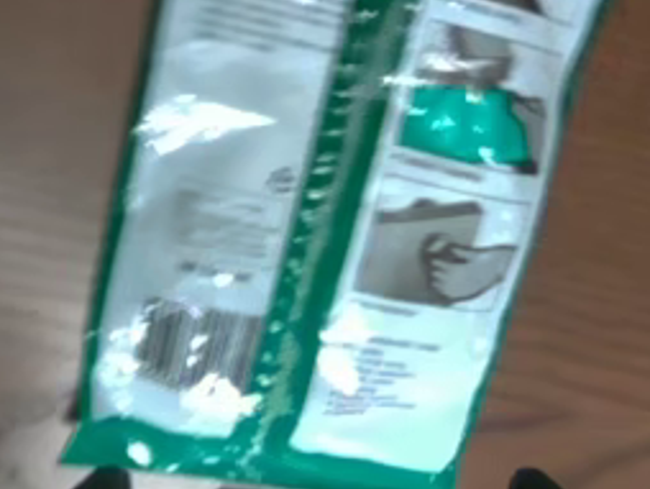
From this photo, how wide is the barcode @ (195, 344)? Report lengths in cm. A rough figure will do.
It's about 4 cm across.
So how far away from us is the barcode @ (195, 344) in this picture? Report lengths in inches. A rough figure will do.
It's 10 in away.
